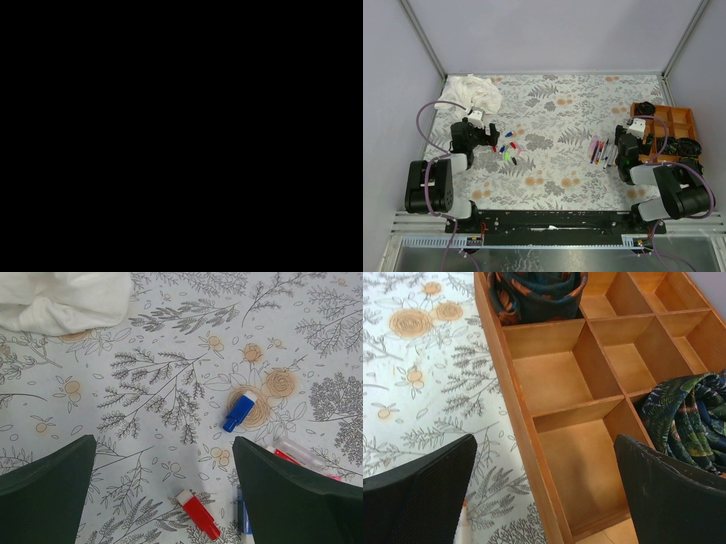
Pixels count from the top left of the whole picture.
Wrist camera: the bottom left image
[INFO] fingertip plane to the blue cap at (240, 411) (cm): 5.0
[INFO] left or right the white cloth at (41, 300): left
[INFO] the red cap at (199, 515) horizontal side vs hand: right
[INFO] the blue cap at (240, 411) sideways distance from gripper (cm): right 6.2
